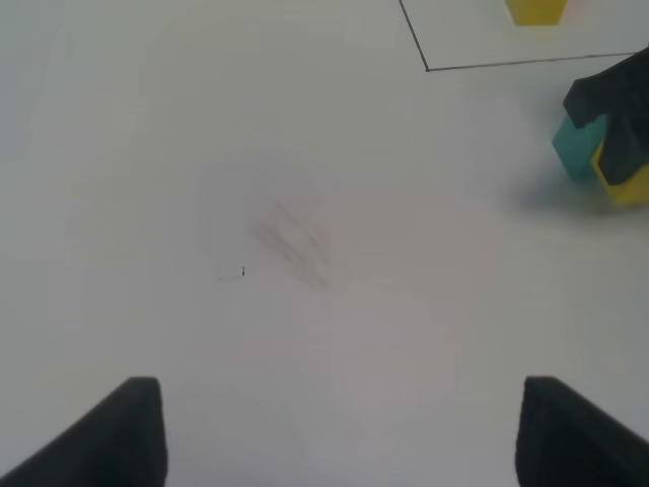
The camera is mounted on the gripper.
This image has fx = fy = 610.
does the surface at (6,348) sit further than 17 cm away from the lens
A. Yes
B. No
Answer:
A
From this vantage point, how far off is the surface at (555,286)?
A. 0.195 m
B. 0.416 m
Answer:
B
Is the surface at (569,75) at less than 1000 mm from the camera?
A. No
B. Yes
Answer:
B
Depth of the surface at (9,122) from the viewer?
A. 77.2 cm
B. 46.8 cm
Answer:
B
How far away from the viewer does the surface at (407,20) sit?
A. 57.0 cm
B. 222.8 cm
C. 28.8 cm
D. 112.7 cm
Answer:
A
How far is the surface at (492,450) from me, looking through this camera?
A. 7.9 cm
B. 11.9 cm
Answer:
B
